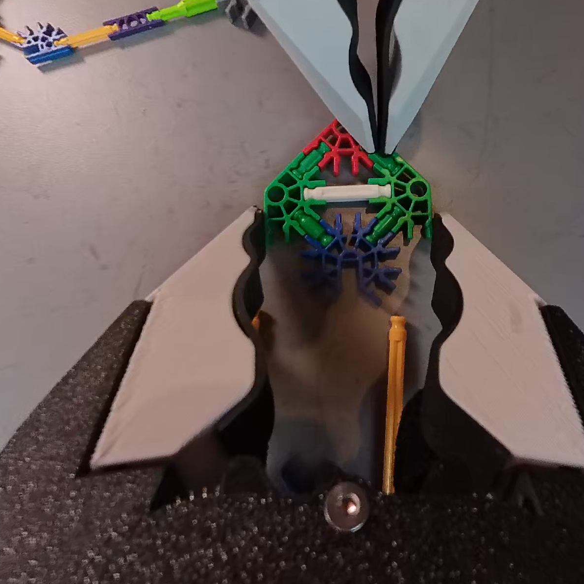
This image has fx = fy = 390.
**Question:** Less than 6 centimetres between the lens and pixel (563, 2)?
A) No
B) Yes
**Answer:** A) No

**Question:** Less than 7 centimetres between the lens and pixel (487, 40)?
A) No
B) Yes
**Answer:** A) No

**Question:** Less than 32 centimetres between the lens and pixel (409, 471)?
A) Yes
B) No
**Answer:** A) Yes

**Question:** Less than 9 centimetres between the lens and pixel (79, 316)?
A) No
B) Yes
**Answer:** A) No

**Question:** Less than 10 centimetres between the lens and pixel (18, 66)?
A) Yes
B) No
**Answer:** B) No

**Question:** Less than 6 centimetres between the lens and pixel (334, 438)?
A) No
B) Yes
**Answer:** A) No

